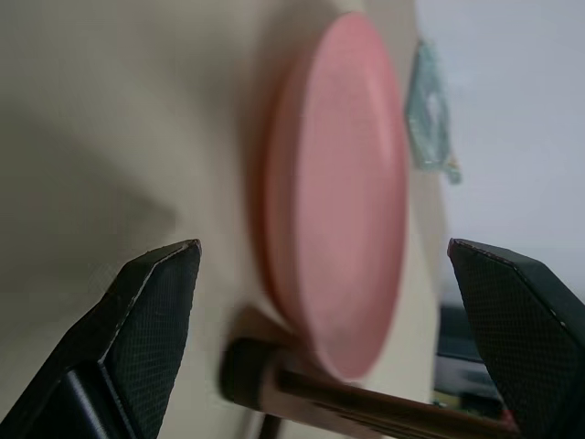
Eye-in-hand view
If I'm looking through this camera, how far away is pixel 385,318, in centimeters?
24.2 centimeters.

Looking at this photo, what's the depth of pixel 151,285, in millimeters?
71 millimeters.

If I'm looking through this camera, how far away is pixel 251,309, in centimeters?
14.0 centimeters.

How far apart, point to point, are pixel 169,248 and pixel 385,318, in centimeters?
18.5 centimeters.

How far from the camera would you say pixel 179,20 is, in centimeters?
10.3 centimeters.

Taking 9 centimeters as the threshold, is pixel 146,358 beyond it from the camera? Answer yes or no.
No.

